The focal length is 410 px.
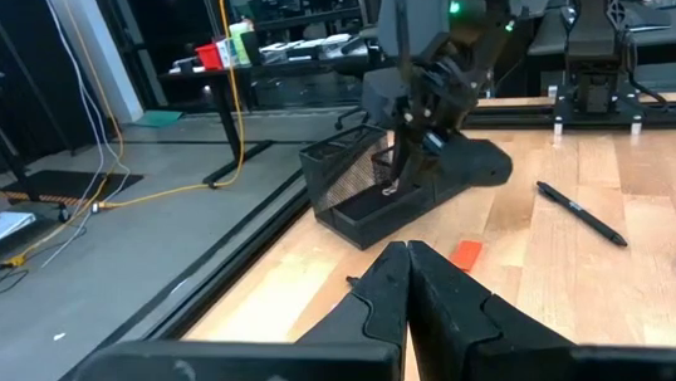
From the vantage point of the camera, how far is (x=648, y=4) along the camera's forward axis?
0.999 meters

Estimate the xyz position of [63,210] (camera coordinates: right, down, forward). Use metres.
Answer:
(-1.845, 0.136, 2.823)

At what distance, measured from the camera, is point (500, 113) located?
0.718 m

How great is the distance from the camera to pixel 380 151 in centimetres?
53.2

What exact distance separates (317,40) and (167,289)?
1538mm

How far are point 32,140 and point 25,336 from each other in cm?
277.4

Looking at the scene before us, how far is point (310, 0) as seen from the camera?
354.6cm

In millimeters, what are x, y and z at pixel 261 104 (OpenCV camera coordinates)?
(-763, -863, 4157)

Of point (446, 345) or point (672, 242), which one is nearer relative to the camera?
point (446, 345)

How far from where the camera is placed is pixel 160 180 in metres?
3.133

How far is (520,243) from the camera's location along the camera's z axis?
1.370ft

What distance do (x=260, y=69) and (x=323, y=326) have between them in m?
2.326

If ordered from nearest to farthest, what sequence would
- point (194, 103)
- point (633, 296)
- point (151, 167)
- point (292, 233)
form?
point (633, 296), point (292, 233), point (151, 167), point (194, 103)

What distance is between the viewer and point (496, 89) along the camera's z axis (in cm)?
97.8

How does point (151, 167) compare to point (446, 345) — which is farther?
point (151, 167)

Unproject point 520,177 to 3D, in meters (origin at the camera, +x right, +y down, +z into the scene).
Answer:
(0.247, -0.017, 0.535)

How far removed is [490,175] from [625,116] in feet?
1.285

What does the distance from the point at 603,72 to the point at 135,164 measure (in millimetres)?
3681

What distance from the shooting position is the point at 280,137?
3473 mm

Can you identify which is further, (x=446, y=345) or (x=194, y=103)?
(x=194, y=103)

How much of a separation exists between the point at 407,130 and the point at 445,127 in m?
0.037

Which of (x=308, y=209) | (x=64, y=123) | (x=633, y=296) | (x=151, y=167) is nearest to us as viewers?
(x=633, y=296)

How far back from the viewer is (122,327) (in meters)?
1.726
